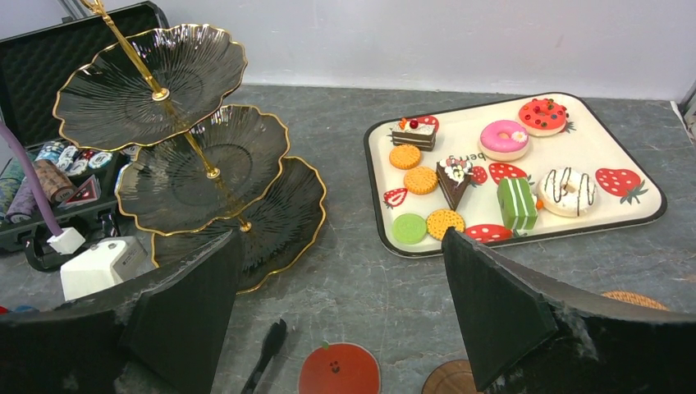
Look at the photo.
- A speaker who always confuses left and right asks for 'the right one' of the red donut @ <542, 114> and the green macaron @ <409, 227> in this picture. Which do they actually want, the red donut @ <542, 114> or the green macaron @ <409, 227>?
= the green macaron
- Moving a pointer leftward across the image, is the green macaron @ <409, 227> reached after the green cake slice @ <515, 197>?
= yes
